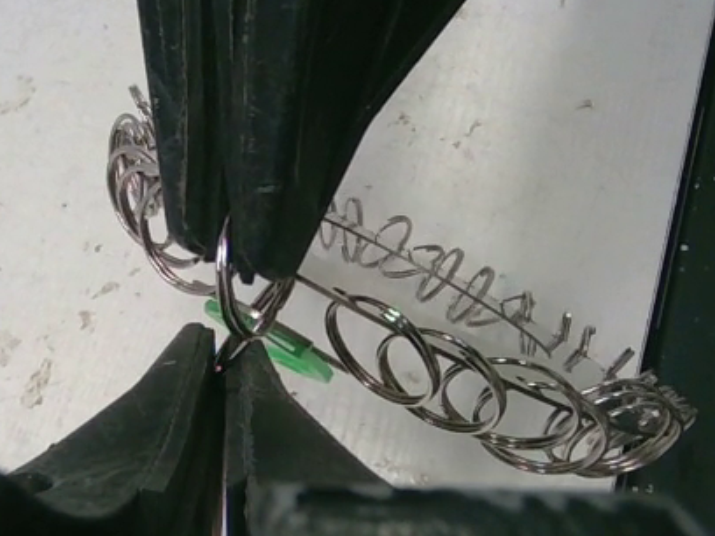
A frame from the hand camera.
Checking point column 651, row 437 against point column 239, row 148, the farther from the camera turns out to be point column 651, row 437.
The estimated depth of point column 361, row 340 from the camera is 29.2 cm.
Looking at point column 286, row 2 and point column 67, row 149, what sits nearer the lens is point column 286, row 2.
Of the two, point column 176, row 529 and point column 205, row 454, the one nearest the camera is point column 176, row 529.
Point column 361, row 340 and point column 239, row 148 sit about 20.1 cm from each other.
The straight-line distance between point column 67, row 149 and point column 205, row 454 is 27.8 cm.
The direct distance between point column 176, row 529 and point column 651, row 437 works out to 22.1 cm.
